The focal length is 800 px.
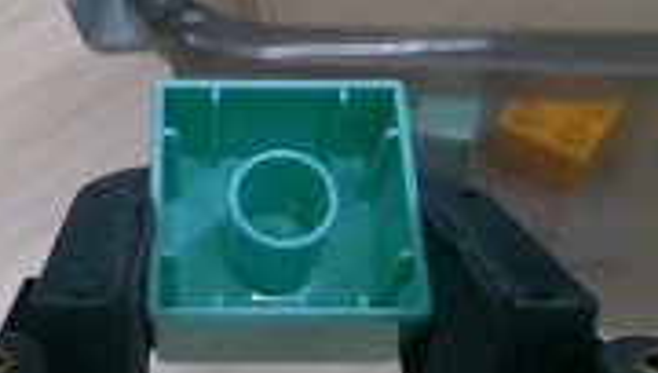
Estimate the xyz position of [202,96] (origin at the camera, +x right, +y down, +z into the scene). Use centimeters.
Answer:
(-1.7, -1.2, 10.2)

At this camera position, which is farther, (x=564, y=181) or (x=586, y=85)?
(x=564, y=181)

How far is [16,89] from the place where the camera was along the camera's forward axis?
323mm

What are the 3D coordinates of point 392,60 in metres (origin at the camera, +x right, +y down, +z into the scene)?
(0.011, -0.024, 0.152)

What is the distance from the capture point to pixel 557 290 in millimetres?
78

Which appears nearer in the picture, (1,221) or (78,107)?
(1,221)

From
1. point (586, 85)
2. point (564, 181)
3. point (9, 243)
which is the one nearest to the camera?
point (586, 85)

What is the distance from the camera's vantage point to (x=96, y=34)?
0.191 meters

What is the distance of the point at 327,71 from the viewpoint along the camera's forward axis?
154mm

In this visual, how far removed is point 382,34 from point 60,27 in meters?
0.240

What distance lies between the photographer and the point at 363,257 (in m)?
0.102

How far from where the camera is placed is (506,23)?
1.077ft

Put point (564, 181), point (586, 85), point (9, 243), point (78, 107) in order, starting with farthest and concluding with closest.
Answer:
point (78, 107) > point (9, 243) > point (564, 181) > point (586, 85)

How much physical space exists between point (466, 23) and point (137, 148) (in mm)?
139

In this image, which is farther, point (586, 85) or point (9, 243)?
point (9, 243)

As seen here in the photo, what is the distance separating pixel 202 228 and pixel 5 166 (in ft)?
0.745

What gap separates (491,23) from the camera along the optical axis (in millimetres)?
327

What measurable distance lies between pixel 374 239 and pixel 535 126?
0.080 metres

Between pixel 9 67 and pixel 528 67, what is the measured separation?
255 mm

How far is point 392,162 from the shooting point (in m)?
0.102

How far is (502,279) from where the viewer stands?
3.07 inches

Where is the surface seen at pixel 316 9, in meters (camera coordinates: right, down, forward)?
(-0.006, -0.068, 0.311)

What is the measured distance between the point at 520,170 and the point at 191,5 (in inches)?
3.20
